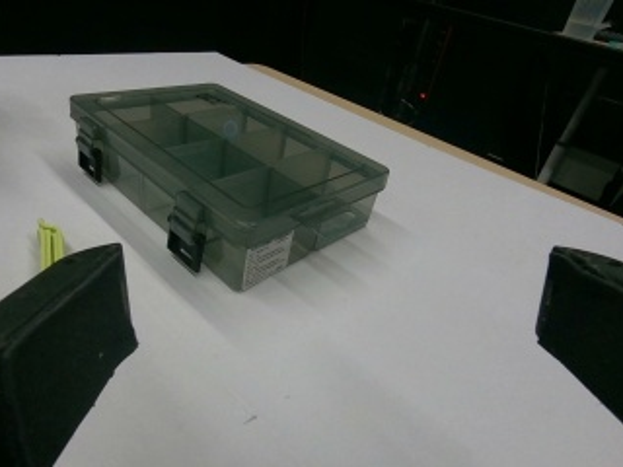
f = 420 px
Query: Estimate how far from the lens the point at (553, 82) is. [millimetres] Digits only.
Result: 1666
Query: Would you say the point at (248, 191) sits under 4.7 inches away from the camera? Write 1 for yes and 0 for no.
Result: 0
